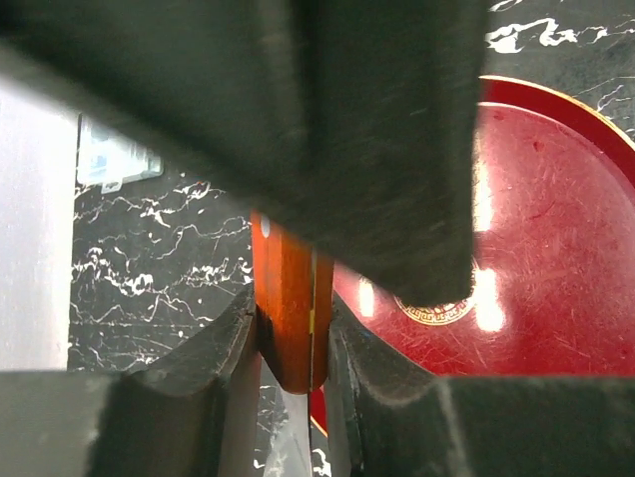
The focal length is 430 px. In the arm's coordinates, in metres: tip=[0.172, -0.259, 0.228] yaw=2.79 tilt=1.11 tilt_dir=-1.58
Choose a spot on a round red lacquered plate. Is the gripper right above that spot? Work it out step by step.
Round red lacquered plate: pixel (578, 309)
Spot straight below the gripper: (454, 298)
Gap right in the picture ≈ 0.079 m
Gap up in the picture ≈ -0.007 m
Picture right, in the arm's axes = (cos(yaw), sin(yaw)) = (cos(2.79), sin(2.79)) = (-0.939, 0.344)
Picture up, in the arm's axes = (-sin(yaw), cos(yaw)) = (-0.344, -0.939)
Move = gap right · picture right + gap up · picture up = 0.079 · (-0.939, 0.344) + (-0.007) · (-0.344, -0.939) = (-0.072, 0.034) m
Goal = tip + move = (0.172, -0.259) + (-0.072, 0.034) = (0.100, -0.225) m
Length of the move = √((-0.072)² + 0.034²) = 0.080 m
Lined up (within 0.02 m)? 0.080 ≥ 0.02, so no
